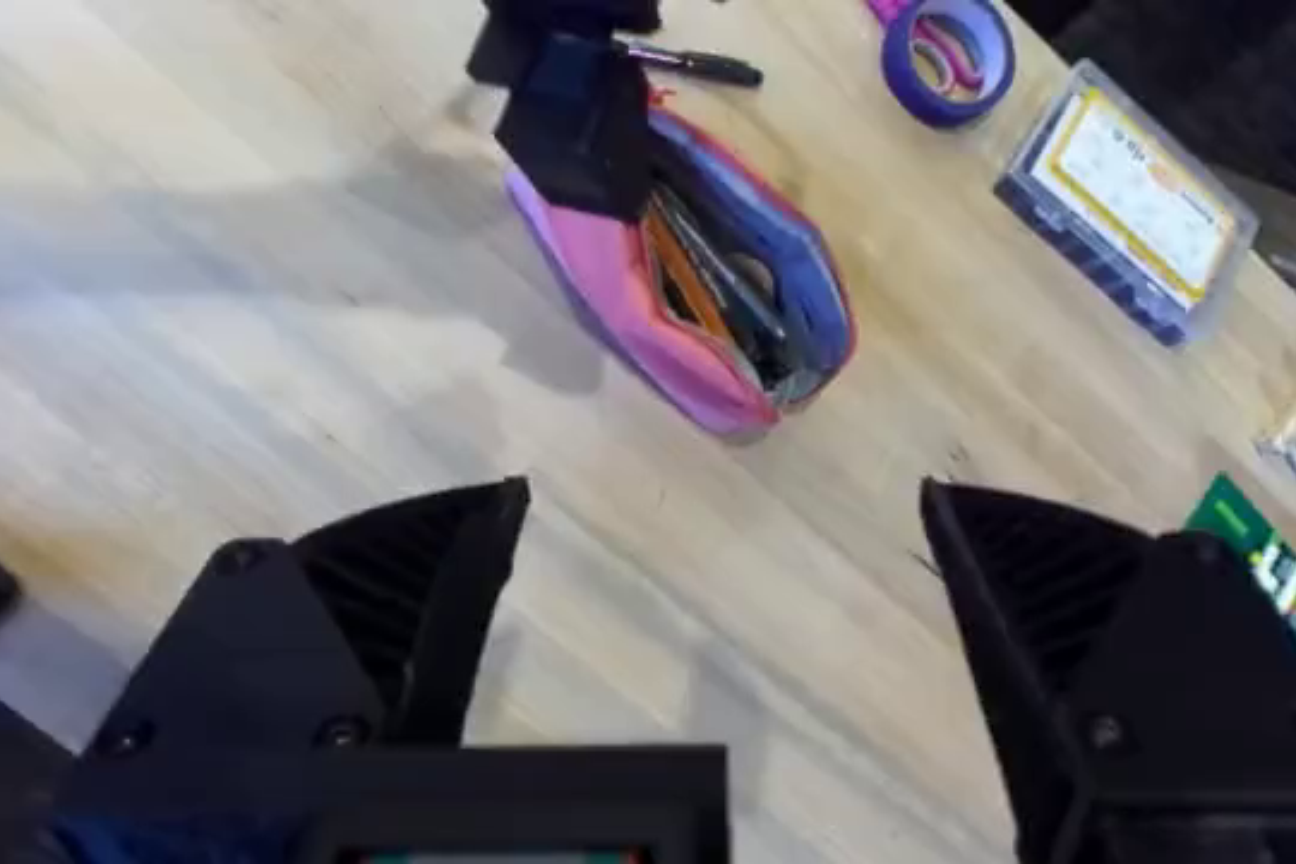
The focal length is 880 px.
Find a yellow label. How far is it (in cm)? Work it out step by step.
Location: (1129, 195)
Endpoints: (1058, 126), (1215, 263)
Apparent size = √((1215 - 1058)² + (263 - 126)²) = 208 px
Physical size ≈ 16.1 cm
Distance from the camera = focal length × physical size / apparent size = 880 × 16.1 / 208 = 68.1 cm
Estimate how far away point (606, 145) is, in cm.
29.5
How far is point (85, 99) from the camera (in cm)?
45.4
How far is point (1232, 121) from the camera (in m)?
2.076
